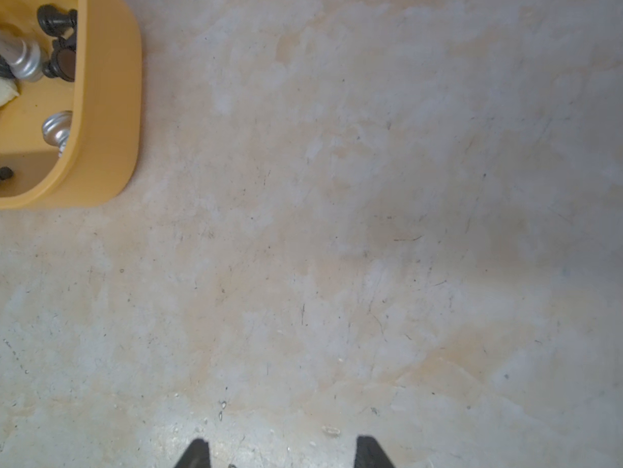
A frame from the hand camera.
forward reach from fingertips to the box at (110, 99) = 6.2 in.
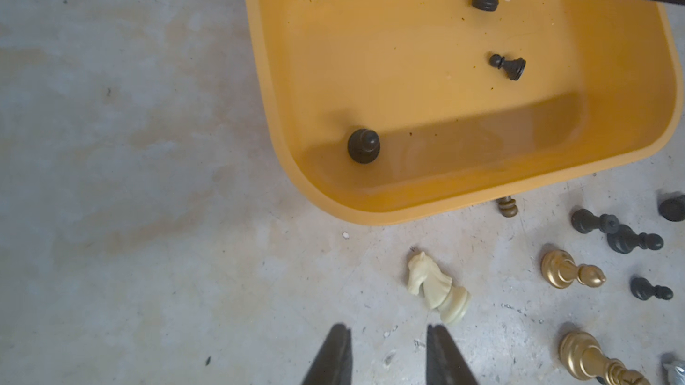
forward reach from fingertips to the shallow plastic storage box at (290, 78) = 5.3 in.
